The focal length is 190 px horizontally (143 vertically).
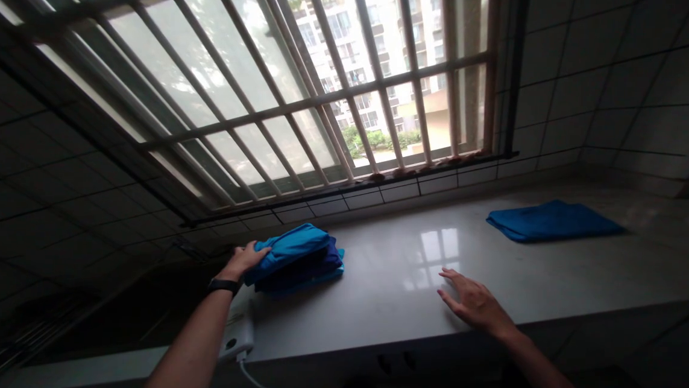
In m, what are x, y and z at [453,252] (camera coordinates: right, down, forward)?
(0.634, 0.451, 1.024)

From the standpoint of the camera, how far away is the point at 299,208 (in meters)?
0.81

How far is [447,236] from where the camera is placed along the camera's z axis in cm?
94.3

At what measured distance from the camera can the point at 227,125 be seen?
0.62 m

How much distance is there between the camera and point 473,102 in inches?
24.41

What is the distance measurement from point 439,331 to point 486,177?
26.70 inches

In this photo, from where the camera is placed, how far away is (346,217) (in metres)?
0.81

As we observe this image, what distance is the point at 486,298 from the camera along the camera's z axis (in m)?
0.30

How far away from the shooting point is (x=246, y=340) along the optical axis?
39.6 centimetres

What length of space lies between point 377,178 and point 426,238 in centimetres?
52.7

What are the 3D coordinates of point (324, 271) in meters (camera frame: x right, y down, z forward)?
(-0.053, 0.280, 0.507)

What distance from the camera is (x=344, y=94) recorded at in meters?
0.57

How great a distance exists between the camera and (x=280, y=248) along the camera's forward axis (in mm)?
492

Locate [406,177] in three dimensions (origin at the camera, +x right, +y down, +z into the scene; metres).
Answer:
(0.234, -0.083, 0.702)

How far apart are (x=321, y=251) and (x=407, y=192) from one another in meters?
0.44
